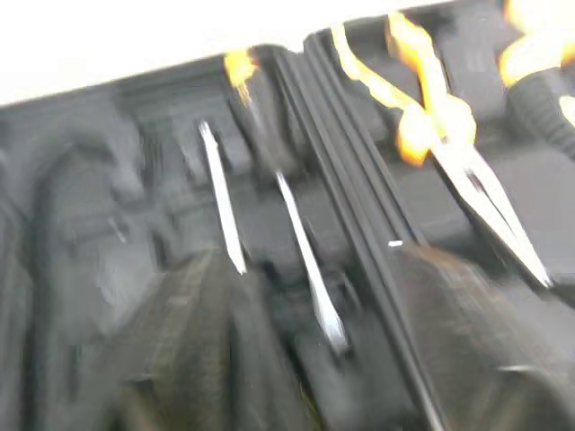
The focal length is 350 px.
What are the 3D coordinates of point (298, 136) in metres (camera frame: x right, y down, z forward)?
(0.005, -0.039, 0.166)

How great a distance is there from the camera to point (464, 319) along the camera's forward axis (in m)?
0.064

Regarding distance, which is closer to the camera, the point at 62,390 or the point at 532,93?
the point at 62,390

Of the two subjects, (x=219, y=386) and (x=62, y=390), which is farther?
(x=62, y=390)

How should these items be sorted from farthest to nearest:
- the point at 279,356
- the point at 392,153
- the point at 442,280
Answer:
the point at 392,153 > the point at 279,356 > the point at 442,280

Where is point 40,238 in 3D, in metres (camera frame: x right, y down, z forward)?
(-0.109, 0.008, 0.152)

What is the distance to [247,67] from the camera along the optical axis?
0.612ft

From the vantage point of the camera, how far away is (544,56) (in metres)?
0.167

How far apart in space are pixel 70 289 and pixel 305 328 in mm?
97

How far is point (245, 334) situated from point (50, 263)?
0.095 metres

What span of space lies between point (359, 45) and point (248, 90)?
0.220ft

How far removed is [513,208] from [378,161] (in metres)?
0.055

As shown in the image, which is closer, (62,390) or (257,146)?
(62,390)

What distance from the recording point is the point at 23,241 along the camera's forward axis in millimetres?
148

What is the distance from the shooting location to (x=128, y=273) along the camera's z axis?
142mm

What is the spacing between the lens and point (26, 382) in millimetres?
124

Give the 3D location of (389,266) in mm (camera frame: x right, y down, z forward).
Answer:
(37, 17, 128)

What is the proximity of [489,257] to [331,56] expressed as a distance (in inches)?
4.87

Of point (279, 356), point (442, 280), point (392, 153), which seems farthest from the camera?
point (392, 153)

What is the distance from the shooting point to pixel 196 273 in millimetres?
79

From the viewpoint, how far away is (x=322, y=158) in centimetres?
15.4

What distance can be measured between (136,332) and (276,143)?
0.383ft

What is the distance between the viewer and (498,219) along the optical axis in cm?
13.4
